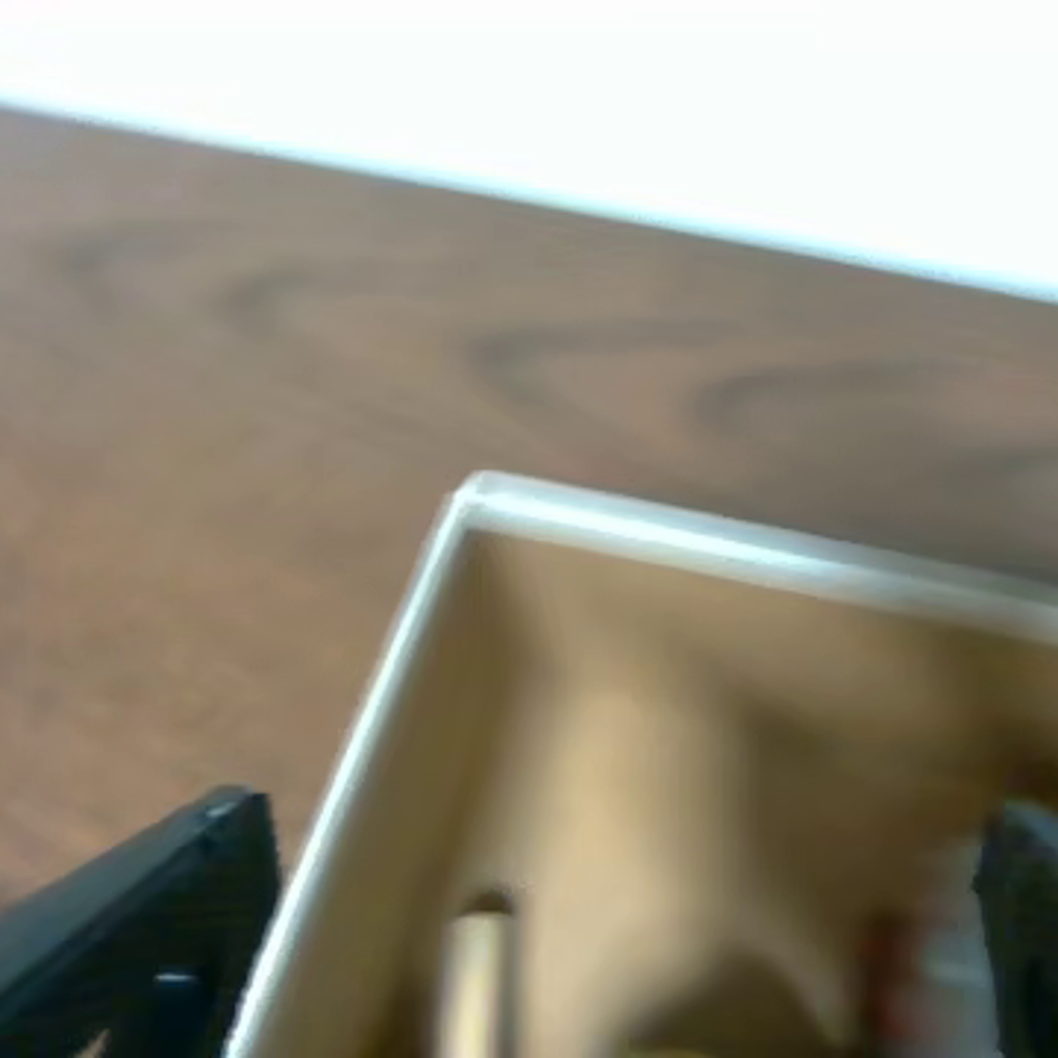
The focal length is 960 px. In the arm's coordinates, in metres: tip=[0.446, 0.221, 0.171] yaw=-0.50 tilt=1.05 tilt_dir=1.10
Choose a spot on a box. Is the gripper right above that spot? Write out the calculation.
Box: pixel (703, 718)
Spot straight below the gripper: below the picture
Gap right in the picture ≈ 0.016 m
Gap up in the picture ≈ 0.091 m
Picture right, in the arm's axes = (cos(yaw), sin(yaw)) = (cos(-0.50), sin(-0.50)) = (0.878, -0.479)
Picture up, in the arm's axes = (-sin(yaw), cos(yaw)) = (0.479, 0.878)
Move = gap right * picture right + gap up * picture up = 0.016 * (0.878, -0.479) + 0.091 * (0.479, 0.878) = (0.058, 0.072) m
New position = tip + move = (0.446, 0.221) + (0.058, 0.072) = (0.504, 0.293) m
Length of the move = sqrt(0.058^2 + 0.072^2) = 0.092 m
Lined up (within 0.02 m)? 0.092 >= 0.02, so no
